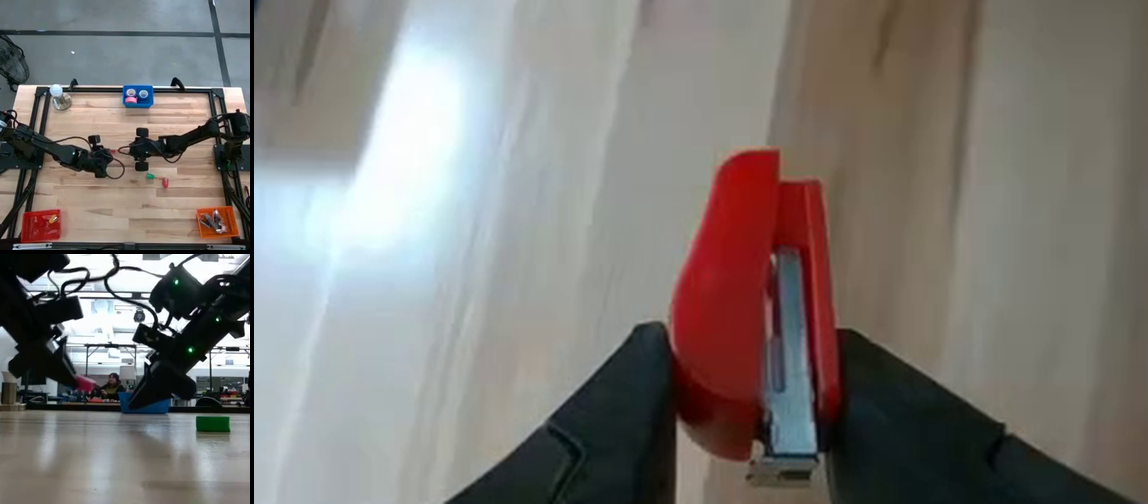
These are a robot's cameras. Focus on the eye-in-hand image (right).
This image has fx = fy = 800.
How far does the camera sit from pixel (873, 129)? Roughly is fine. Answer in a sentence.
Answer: Seen from the camera, pixel (873, 129) lies at a depth of 0.17 m.
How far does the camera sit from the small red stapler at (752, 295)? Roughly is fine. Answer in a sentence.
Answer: Seen from the camera, the small red stapler at (752, 295) lies at a depth of 0.10 m.
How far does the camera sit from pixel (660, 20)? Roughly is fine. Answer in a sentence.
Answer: Seen from the camera, pixel (660, 20) lies at a depth of 0.21 m.
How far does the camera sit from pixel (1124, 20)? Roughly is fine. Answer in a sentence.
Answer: Seen from the camera, pixel (1124, 20) lies at a depth of 0.15 m.
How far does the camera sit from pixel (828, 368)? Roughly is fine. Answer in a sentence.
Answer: Seen from the camera, pixel (828, 368) lies at a depth of 0.09 m.
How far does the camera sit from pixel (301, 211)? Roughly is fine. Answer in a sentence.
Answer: Seen from the camera, pixel (301, 211) lies at a depth of 0.25 m.
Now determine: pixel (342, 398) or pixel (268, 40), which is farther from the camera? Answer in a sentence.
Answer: From the camera's viewpoint, the farther of pixel (342, 398) and pixel (268, 40) is pixel (268, 40).
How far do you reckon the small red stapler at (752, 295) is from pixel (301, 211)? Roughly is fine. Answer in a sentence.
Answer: Taking depth into account, the small red stapler at (752, 295) and pixel (301, 211) are 0.21 m apart.
